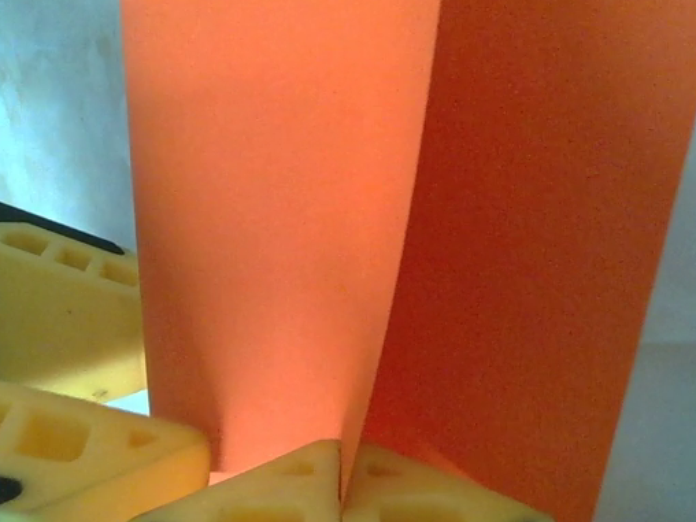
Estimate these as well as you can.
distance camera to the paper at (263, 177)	8.9 cm
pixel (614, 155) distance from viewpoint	7.0 cm
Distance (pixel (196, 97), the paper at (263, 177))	1.9 cm
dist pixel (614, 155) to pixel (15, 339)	13.4 cm
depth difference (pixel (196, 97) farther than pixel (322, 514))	2.6 cm
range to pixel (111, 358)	13.5 cm
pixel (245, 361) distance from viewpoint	9.9 cm
